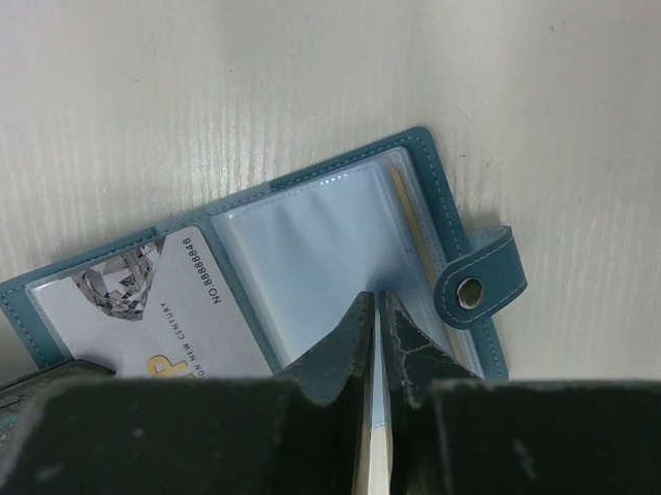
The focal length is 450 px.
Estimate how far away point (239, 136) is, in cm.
15.3
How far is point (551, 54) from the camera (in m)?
0.14
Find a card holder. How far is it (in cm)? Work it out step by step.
Pixel: (345, 229)
Edges: (90, 251), (518, 254)
Size in the image = √((518 - 90)² + (254 - 251)²) = 428 px
Actual size ≈ 15.0 cm
Distance from the camera = focal length · actual size / size in the image = 450 · 15.0 / 428 = 15.8 cm
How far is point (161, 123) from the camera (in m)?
0.15
